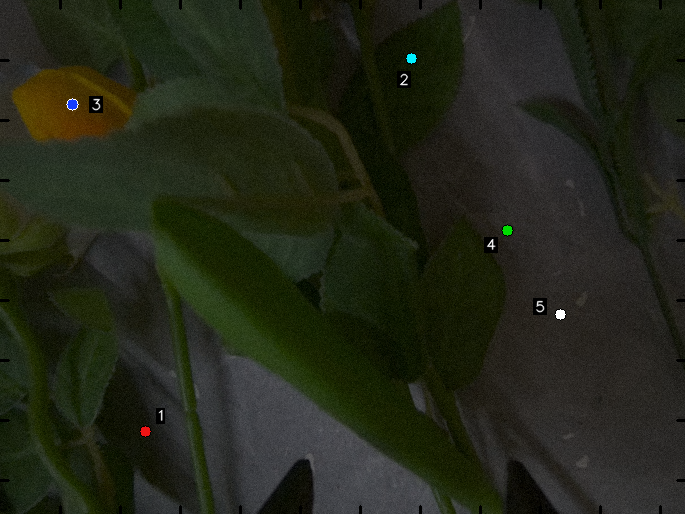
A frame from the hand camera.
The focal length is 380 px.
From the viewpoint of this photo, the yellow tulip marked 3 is 11.5 centimetres away.
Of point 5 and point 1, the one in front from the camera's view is point 5.
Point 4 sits 12.1 centimetres from the camera.
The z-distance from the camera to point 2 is 12.5 centimetres.
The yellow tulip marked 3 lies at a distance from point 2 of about 9.7 centimetres.
